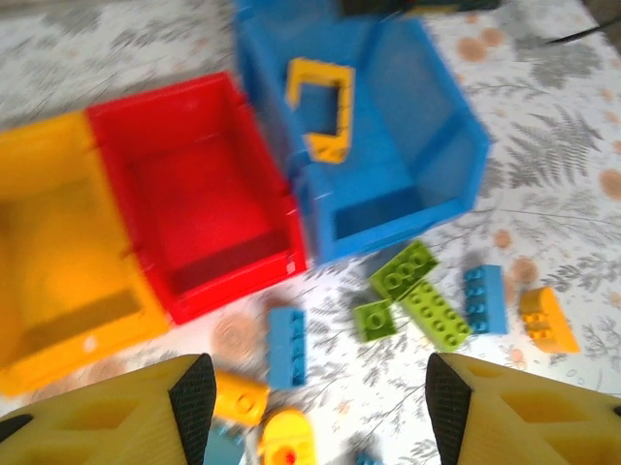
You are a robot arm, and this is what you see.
**Question:** If someone looks at a mirrored copy of this photo, which side, left or right, should they search for the blue brick near (485,299)? Return JSON.
**Answer:** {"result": "left"}

**Question:** Suppose you stand behind the camera facing the same way. Which shoulder, left or right, is the yellow bin near (49,243) closer to? Return JSON.
**Answer:** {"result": "left"}

